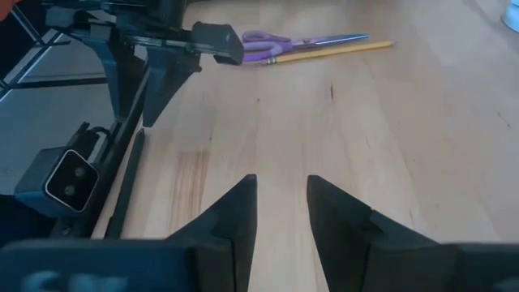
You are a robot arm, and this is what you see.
Depth reading at the pencil at 344,50? Answer: The camera sees the pencil at 344,50 at a depth of 0.355 m.
lateral delta fingertips to the pencil at 344,50 Answer: The side offset from the fingertips to the pencil at 344,50 works out to 0.105 m right.
